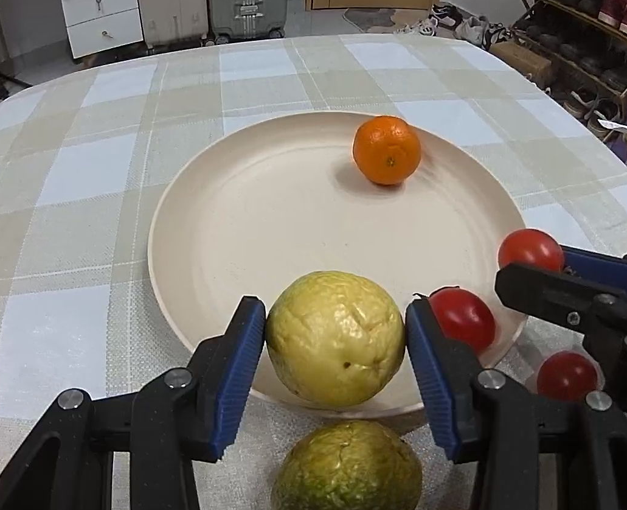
What is the true 3D distance from the point at (249, 366) to the point at (570, 377) (centimeters)?
Answer:
~13.2 cm
How far does the camera sit from the point at (221, 388) (centimeters)?
Answer:
~8.2 cm
Estimate depth: the point at (570, 377). Answer in centimeters.
Answer:
~12.7 cm
The point at (455, 134) is less than 14 cm from camera, true? (Y/N)
Answer:
N
Tell me which of the point at (116, 196) and the point at (98, 131) sits nearer to the lens.
Answer:
the point at (116, 196)
nearer the camera? the point at (249, 366) or the point at (365, 197)
Answer:
the point at (249, 366)
Determine the distance from the point at (98, 131) to the point at (221, 388). Answer in centimeters.
Answer:
~28.4 cm
